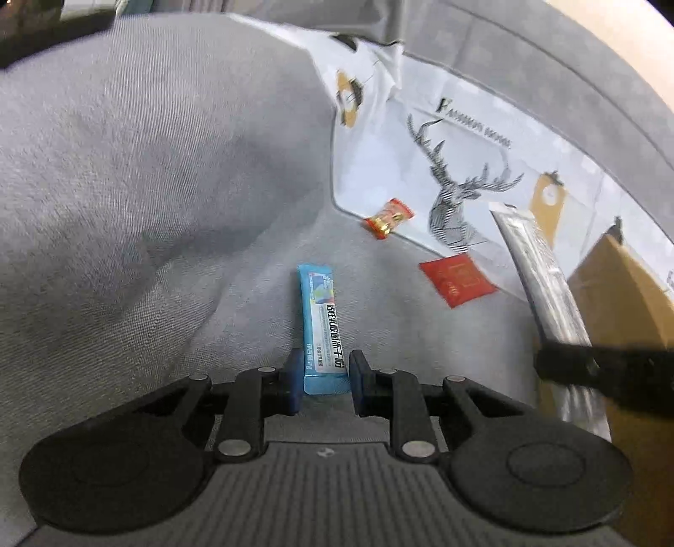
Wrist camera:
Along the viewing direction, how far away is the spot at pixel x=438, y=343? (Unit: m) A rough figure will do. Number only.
0.25
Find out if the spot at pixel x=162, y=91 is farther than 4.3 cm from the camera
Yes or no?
Yes
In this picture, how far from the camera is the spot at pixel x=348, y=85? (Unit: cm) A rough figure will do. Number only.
28
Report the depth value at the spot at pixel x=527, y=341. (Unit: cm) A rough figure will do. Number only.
29
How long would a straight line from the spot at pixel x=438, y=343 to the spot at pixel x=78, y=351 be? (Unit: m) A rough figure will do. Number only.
0.25
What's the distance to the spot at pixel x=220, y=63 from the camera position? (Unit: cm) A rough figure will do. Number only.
13
